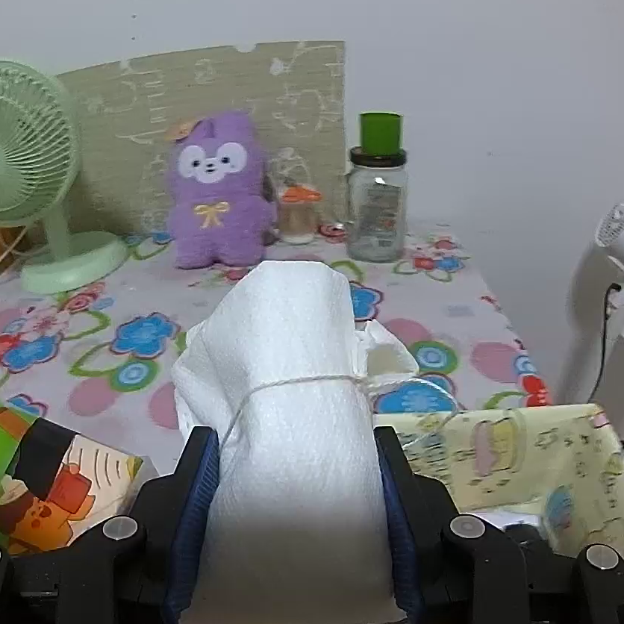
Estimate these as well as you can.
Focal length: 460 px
To be horizontally centred in the wrist-camera photo, does the purple plush toy need to move right or left? right
quick one: does the small orange-lidded container located at (298,213) move right or left to get to the green desk fan? left
For moving the small orange-lidded container located at (298,213) to the pale yellow fabric box located at (556,470), state the direction in the image: up or down. down
Assess: is the purple plush toy too wide for a finger spread of 8 cm? yep
With respect to the green cap located at (381,133), is the purple plush toy on the right or the left as seen in the photo? left
What depth direction, closer to the camera or farther from it, takes the pale yellow fabric box located at (556,470) to the green desk fan? farther
To land on the pale yellow fabric box located at (556,470), should the purple plush toy move up or down on screen? down
